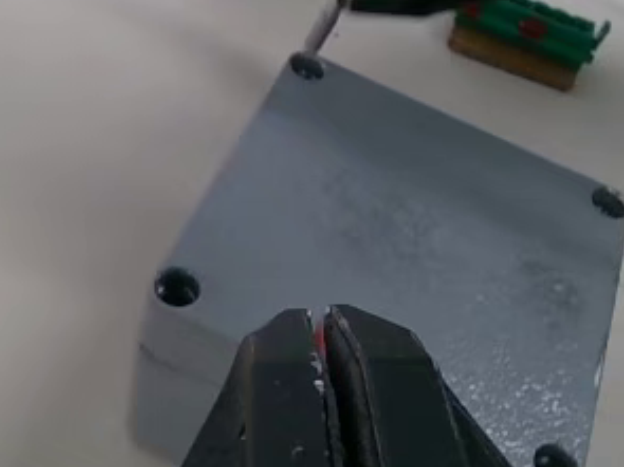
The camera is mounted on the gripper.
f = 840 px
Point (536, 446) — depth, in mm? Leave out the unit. 132
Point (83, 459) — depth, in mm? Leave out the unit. 165
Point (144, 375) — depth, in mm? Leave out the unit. 147
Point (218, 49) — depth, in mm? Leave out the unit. 255
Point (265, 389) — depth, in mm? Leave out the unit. 73
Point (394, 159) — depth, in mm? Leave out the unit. 161
